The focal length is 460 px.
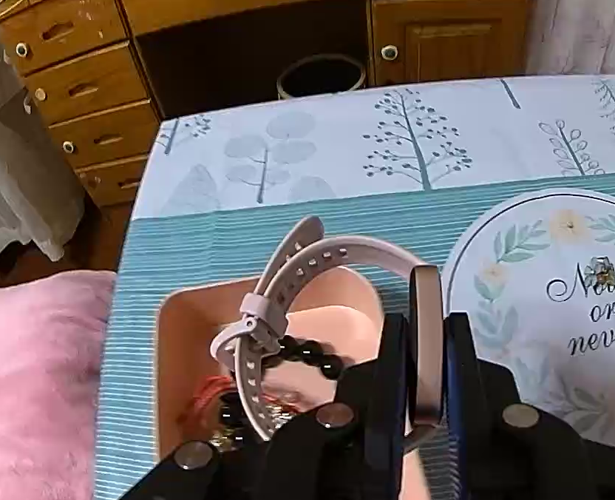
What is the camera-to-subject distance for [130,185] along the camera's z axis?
1.179 metres

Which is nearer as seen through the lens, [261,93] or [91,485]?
[91,485]

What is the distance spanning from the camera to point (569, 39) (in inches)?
26.09

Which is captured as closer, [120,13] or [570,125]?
[570,125]

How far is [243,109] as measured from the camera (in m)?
0.425

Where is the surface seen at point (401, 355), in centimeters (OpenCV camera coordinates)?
(2.1, 2.4, 10.1)

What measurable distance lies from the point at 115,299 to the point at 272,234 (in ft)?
0.435

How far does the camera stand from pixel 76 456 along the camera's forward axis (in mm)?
424

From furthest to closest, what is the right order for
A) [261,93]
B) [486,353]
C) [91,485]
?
[261,93] > [91,485] > [486,353]

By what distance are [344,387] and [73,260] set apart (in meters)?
1.345

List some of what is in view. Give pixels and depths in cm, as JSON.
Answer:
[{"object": "pink tray", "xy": [176, 342], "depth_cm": 26.1}, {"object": "cloth-covered table", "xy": [301, 157], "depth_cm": 37.1}]

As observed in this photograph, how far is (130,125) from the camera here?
3.337 ft

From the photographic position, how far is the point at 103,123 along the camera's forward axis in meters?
1.006

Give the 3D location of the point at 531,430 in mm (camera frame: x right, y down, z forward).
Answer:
(38, 33, 70)

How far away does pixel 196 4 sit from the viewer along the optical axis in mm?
782

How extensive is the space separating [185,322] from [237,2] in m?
0.723

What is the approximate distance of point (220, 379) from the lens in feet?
0.816

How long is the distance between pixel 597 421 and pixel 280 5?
842 millimetres
